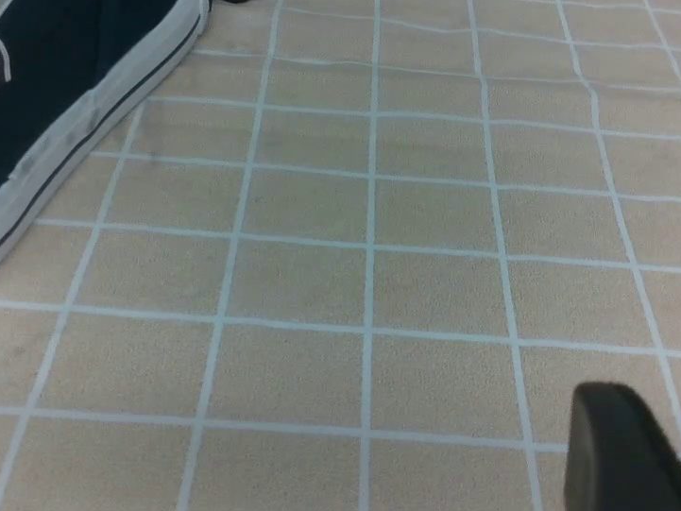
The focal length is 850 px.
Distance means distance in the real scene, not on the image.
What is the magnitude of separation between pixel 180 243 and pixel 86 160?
72mm

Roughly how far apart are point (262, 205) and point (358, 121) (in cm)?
8.1

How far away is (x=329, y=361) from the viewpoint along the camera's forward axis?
0.32 meters

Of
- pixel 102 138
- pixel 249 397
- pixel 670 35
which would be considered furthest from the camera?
pixel 670 35

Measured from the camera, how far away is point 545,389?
1.036 ft

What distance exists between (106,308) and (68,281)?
0.072 feet

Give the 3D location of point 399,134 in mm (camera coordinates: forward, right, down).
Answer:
(426, 29, -60)

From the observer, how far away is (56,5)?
35.3cm

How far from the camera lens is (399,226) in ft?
1.24

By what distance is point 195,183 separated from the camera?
0.39 meters

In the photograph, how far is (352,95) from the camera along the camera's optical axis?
449 mm

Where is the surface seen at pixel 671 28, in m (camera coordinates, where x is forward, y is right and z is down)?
(0.518, 0.201, -0.138)

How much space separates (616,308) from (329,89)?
0.19 m

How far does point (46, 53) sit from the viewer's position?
1.147 feet

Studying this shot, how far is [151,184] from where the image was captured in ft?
1.27

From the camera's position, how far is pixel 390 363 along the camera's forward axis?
12.64 inches

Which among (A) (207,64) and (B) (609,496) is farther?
(A) (207,64)

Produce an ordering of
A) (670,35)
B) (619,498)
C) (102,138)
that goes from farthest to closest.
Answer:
(670,35), (102,138), (619,498)

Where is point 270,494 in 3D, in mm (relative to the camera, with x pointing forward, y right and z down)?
(280, -23, 78)

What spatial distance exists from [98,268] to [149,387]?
0.217ft

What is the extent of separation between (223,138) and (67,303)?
12.1cm

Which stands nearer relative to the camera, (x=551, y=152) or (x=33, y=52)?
(x=33, y=52)
